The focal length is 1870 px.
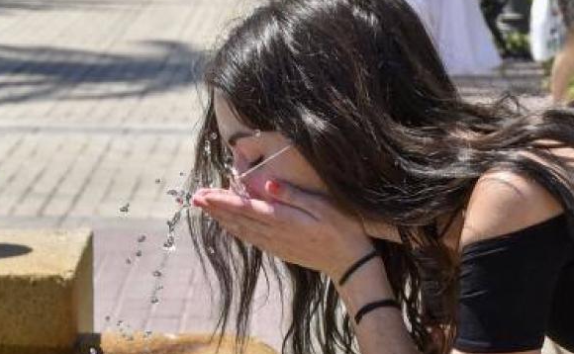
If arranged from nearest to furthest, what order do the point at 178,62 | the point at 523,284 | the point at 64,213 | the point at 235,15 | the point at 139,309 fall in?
the point at 523,284
the point at 235,15
the point at 139,309
the point at 64,213
the point at 178,62

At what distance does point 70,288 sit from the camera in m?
4.94

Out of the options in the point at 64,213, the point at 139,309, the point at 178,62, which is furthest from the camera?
the point at 178,62

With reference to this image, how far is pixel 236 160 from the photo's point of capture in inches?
106

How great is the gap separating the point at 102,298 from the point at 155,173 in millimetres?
2638

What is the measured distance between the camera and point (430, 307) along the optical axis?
109 inches

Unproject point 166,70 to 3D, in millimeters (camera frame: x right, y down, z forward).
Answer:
(-883, -782, 13857)

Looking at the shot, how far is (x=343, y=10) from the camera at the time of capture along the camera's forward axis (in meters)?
2.64

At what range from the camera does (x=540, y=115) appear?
2619 mm

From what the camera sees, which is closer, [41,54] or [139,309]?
[139,309]

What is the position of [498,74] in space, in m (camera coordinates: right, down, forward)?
(1.54, -0.75, 13.56)

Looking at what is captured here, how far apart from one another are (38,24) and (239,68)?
47.9 feet

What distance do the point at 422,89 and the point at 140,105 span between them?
9527 mm

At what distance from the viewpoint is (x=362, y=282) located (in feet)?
8.71

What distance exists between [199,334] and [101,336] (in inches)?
10.8

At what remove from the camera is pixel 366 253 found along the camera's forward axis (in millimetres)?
2652

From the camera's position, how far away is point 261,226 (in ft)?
8.72

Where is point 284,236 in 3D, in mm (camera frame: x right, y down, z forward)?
(-4, 85, 2646)

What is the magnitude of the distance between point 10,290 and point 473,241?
266cm

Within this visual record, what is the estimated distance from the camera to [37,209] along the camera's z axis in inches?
338

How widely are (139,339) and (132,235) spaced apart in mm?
3118

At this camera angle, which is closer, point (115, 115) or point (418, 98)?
point (418, 98)

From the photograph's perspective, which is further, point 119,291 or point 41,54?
point 41,54
